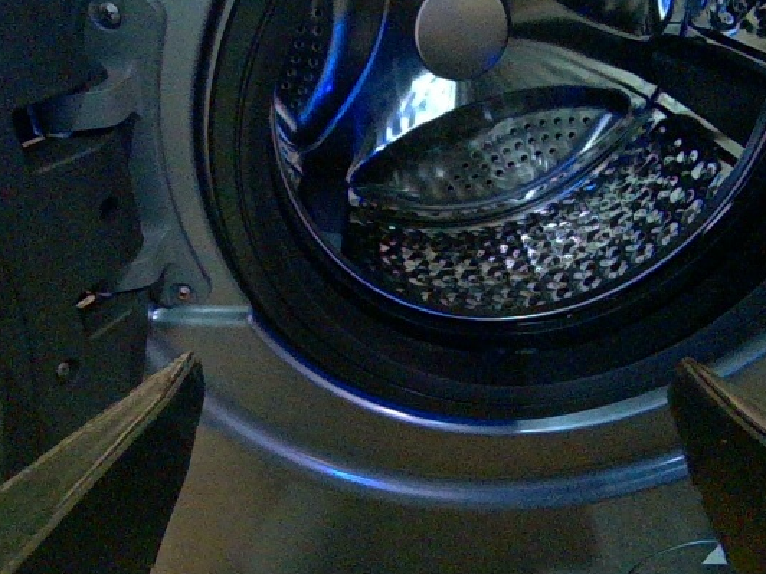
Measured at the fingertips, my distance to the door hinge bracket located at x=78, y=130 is 20 cm.
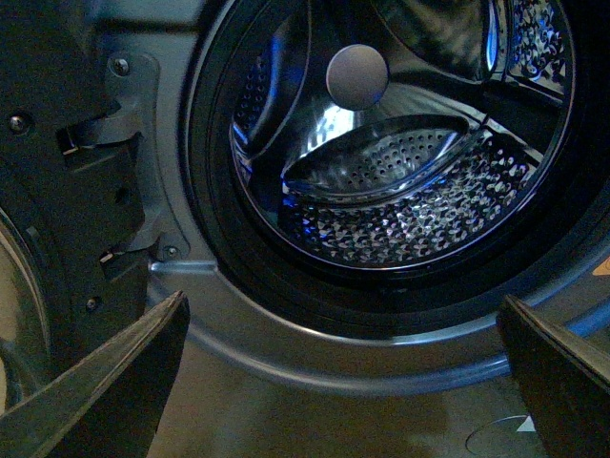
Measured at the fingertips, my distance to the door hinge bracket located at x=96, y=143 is 20 cm.
